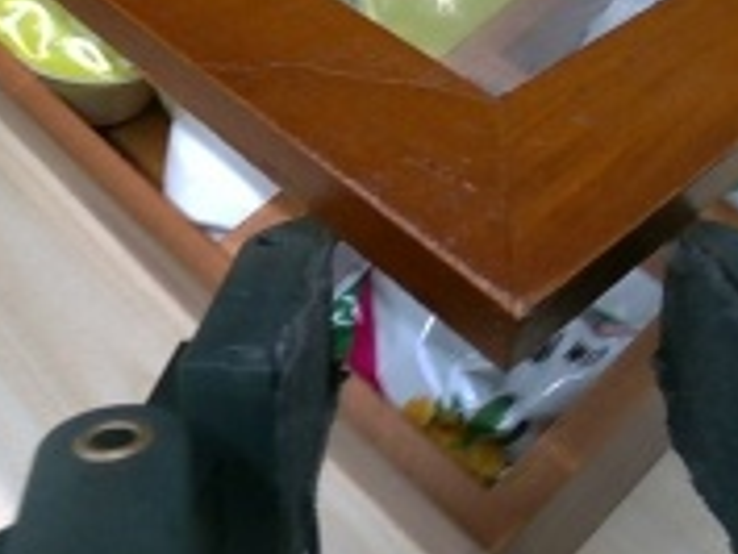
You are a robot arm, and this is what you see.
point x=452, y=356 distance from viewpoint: 15.4cm.
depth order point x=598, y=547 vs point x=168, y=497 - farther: Point x=598, y=547.
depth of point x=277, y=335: 7.3cm.
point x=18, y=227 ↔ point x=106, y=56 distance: 5.3cm.
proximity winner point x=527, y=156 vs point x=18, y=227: Point x=527, y=156.
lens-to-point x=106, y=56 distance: 21.1cm.
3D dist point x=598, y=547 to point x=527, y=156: 10.3cm.
